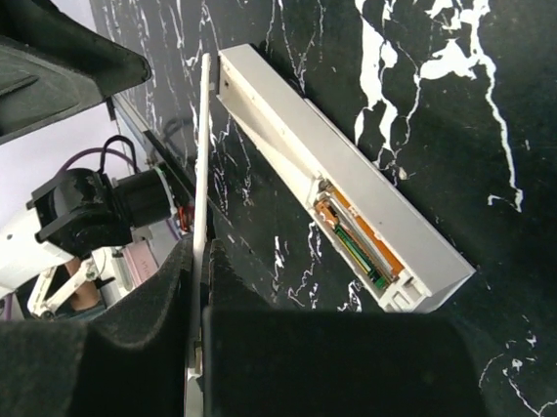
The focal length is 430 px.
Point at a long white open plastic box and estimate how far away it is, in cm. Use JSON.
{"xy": [354, 170], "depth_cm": 16.6}
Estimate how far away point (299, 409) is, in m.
0.030
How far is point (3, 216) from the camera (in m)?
0.757
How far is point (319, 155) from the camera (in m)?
0.171
